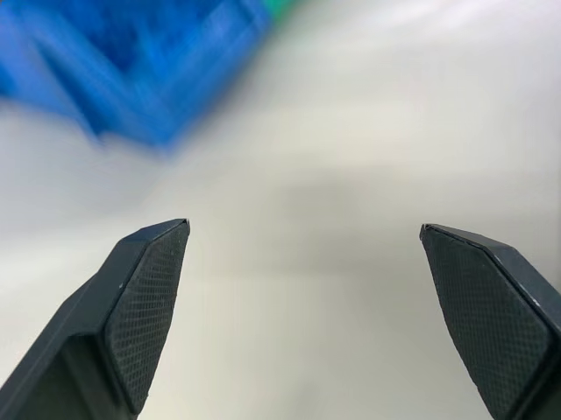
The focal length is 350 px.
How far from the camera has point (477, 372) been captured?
73mm

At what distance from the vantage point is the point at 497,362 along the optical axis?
6.7 centimetres

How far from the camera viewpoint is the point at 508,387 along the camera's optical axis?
64 millimetres

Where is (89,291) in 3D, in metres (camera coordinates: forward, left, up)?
(0.062, 0.035, -0.015)

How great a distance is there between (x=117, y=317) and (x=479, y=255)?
7.3 cm

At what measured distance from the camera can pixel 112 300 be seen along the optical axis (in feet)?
0.198

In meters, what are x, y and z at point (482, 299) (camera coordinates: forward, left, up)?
(0.072, -0.042, -0.019)

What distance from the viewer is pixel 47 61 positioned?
16.3 cm

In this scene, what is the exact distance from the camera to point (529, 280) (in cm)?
6.5

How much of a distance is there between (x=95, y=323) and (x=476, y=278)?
2.97 inches

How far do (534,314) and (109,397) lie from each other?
7.7 cm

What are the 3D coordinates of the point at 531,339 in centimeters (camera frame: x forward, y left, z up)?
(5.9, -4.3, -2.2)

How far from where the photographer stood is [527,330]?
0.196ft

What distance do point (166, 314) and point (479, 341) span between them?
0.070m

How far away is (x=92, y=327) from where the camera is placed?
56 mm

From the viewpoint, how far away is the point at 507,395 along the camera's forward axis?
64mm

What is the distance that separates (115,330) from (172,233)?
0.105 feet
